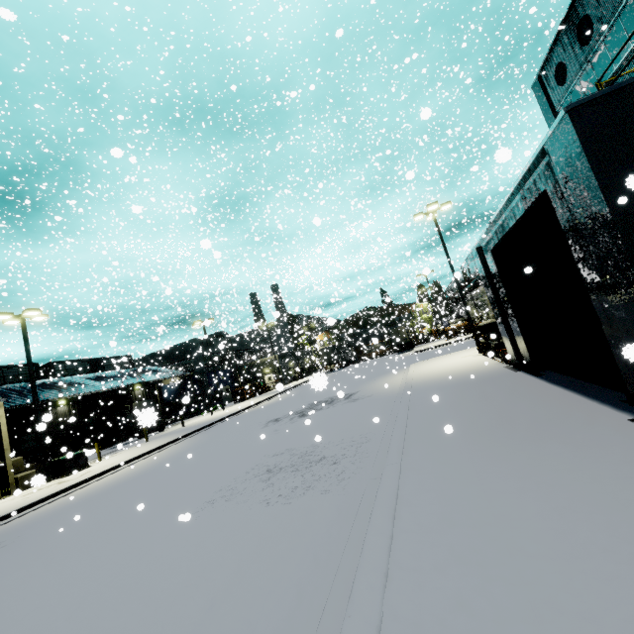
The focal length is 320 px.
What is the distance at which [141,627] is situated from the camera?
13.3ft

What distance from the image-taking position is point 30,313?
18.7m

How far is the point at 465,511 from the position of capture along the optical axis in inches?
160

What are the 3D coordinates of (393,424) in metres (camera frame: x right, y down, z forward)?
(2.40, 3.36, 9.91)

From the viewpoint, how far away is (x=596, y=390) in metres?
7.14

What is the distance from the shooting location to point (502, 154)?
3.33 meters

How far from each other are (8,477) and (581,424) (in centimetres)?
2744

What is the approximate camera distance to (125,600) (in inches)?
188

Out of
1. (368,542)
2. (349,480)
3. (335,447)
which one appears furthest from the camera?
(335,447)

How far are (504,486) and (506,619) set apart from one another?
2131 mm

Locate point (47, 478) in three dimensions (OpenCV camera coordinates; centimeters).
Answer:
(-1504, 902, 1766)

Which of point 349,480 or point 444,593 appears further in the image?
point 349,480

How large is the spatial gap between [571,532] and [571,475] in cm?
123

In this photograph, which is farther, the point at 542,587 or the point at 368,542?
the point at 368,542

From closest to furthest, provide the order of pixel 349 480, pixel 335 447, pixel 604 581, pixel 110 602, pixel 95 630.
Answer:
pixel 604 581
pixel 95 630
pixel 110 602
pixel 349 480
pixel 335 447

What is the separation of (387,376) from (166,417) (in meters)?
35.7

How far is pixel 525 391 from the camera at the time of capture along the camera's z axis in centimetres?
868

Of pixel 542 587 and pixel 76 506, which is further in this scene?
pixel 76 506

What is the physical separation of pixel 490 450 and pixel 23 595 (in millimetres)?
8963

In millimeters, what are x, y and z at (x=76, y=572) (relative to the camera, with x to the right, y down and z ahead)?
(-4695, 4985, 6195)

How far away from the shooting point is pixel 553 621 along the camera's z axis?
2.39 metres

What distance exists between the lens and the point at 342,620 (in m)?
3.18

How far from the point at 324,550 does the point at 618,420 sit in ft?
17.5
